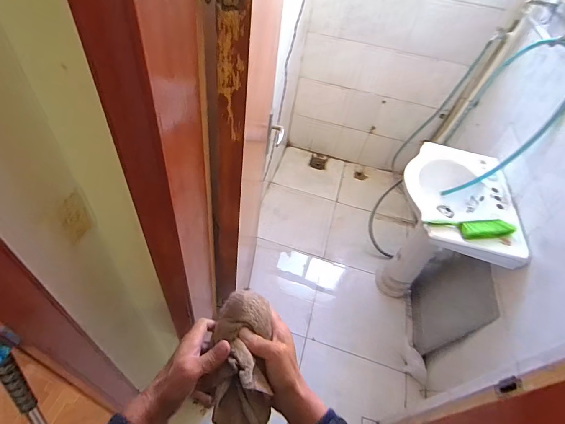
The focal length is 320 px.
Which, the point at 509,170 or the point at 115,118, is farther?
the point at 509,170

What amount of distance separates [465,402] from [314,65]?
1902 mm

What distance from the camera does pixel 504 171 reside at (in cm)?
135.2

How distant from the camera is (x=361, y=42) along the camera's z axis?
1.93 metres

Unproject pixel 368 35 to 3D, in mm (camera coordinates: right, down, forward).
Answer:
(511, -1070, 1892)

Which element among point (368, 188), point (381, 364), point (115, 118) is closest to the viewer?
point (115, 118)

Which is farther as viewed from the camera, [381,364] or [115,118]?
[381,364]

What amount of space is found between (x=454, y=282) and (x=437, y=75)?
117.8 cm

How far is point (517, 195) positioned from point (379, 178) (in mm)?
1112

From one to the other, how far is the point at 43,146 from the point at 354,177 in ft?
7.41

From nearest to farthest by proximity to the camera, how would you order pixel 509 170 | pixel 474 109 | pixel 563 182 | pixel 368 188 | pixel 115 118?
pixel 115 118 < pixel 563 182 < pixel 509 170 < pixel 474 109 < pixel 368 188

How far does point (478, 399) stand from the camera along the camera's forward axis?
2.642 ft

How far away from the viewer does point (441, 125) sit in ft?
6.72

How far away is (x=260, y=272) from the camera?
179.3 cm

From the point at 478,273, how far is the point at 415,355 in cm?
48.9

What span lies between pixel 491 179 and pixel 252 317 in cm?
133.7

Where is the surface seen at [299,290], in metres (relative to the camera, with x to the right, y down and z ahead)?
(0.083, 0.433, 1.792)

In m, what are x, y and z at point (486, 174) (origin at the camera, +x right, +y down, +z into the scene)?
(0.854, -0.164, 1.388)

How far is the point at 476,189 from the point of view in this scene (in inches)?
55.00

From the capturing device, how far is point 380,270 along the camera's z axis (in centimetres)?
186.3

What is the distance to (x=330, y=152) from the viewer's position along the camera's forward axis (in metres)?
2.49

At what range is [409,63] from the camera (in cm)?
192.0

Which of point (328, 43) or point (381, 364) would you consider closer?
point (381, 364)
